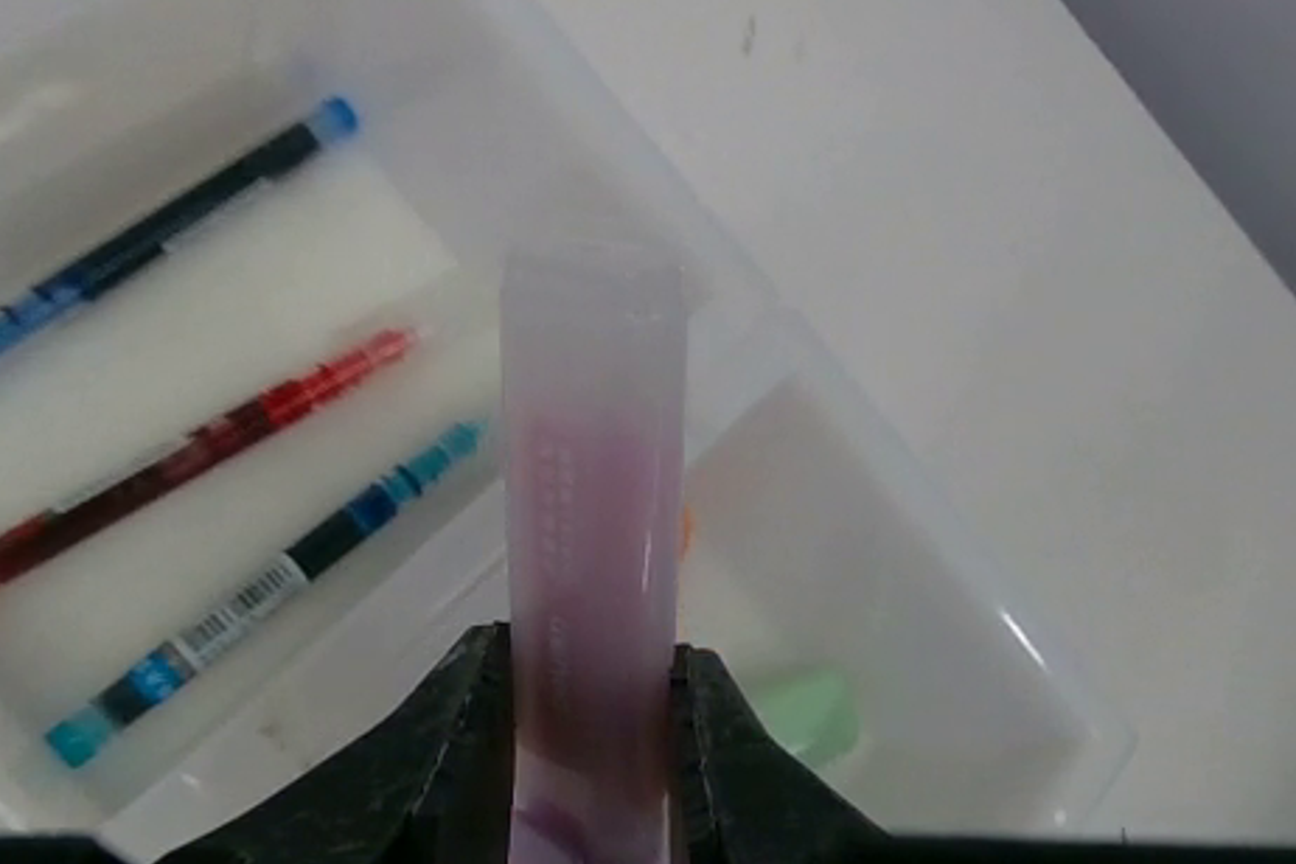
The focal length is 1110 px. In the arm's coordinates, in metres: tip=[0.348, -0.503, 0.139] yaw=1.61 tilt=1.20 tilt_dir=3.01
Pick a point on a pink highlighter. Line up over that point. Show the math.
Pink highlighter: pixel (593, 312)
Going straight down, the gripper lands at: (594, 669)
Gap right in the picture ~ -0.014 m
Gap up in the picture ~ 0.035 m
Picture right, in the arm's axes = (cos(yaw), sin(yaw)) = (cos(1.61), sin(1.61)) = (-0.039, 0.999)
Picture up, in the arm's axes = (-sin(yaw), cos(yaw)) = (-0.999, -0.039)
Move = gap right * picture right + gap up * picture up = -0.014 * (-0.039, 0.999) + 0.035 * (-0.999, -0.039) = (-0.034, -0.015) m
Target = tip + move = (0.348, -0.503) + (-0.034, -0.015) = (0.314, -0.518) m
Distance to move = sqrt((-0.034)**2 + (-0.015)**2) = 0.037 m
Lined up before moving (within 0.02 m)? 0.037 >= 0.02, so no
